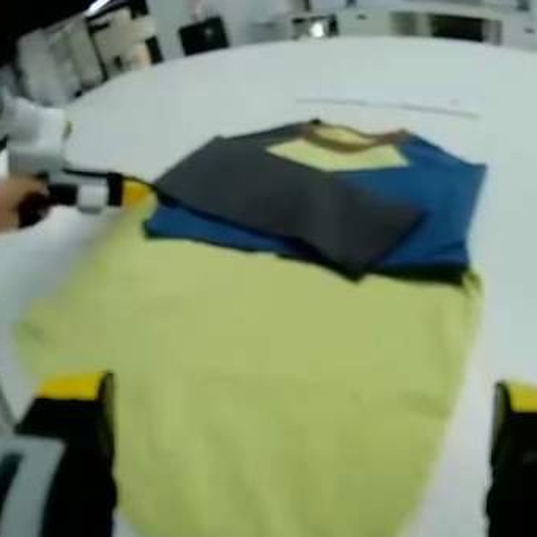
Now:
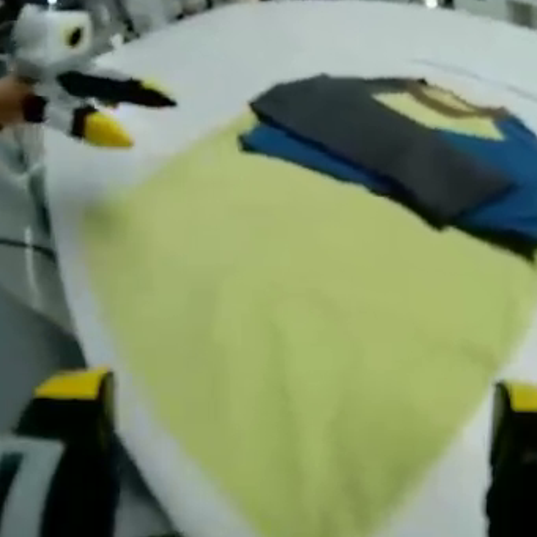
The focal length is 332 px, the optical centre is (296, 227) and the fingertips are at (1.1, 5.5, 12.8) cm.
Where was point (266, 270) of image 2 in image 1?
[194, 363]
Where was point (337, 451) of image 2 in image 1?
[307, 527]
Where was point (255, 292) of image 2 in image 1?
[188, 387]
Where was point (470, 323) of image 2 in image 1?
[407, 372]
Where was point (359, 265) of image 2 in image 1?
[283, 339]
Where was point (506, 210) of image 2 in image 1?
[421, 243]
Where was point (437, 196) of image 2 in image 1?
[345, 247]
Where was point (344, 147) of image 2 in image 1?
[245, 216]
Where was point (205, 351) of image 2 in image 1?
[155, 454]
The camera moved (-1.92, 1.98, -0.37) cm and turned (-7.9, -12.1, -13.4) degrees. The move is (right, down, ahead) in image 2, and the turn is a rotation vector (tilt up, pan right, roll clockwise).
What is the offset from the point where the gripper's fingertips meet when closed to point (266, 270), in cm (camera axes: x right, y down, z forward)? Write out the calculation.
Same point in image 1: (194, 363)
Lens distortion: too large to triangulate
Estimated depth ≈ 21.8 cm
Right of the camera = (x - centre x) · depth / focal length = (266 - 296) · 21.8 / 332 = -2.0 cm
Down from the camera = (y - centre y) · depth / focal length = (270 - 227) · 21.8 / 332 = 2.8 cm
Offset = (right, down, depth) - fingertips = (-2.0, 2.8, 21.8) - (1.1, 5.5, 12.8) = (-3.1, -2.7, 9.0) cm
Between the fingers? no
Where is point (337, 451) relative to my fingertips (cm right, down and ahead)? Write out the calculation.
Same point in image 1: (307, 527)
Lens distortion: too large to triangulate
Estimated depth ≈ 13.1 cm
Right of the camera ≈ 1.9 cm
Down from the camera ≈ 10.7 cm
Offset = (right, down, depth) - fingertips = (1.9, 10.7, 13.1) - (1.1, 5.5, 12.8) = (0.8, 5.2, 0.3) cm
Between the fingers? no
